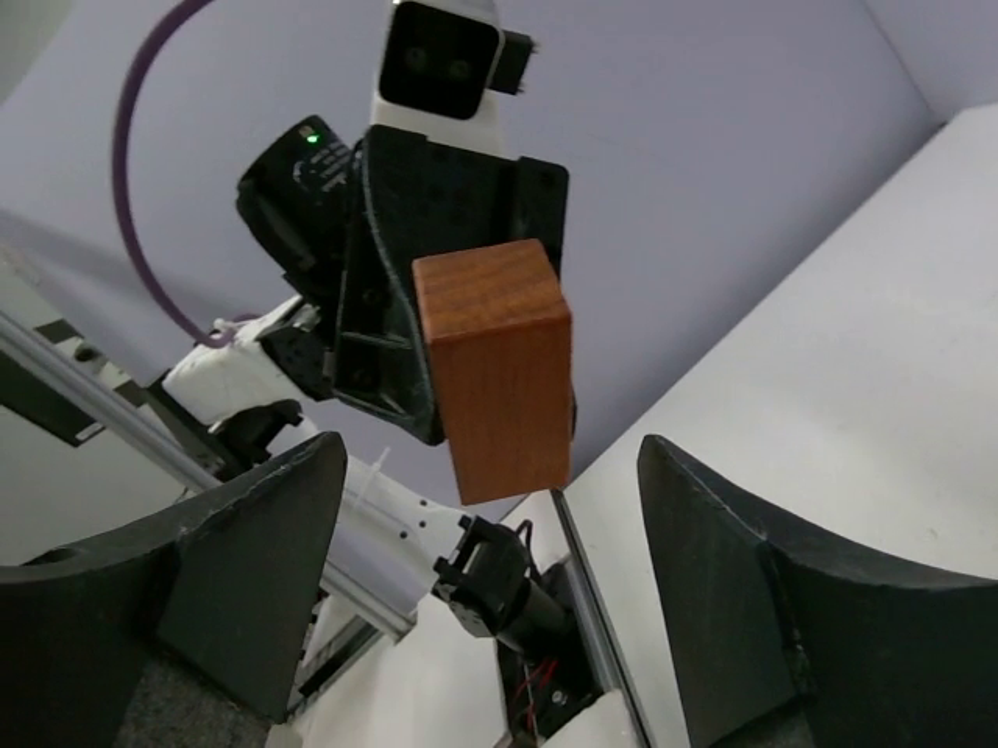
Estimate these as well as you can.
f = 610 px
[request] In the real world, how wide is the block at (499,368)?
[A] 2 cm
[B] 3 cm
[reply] B
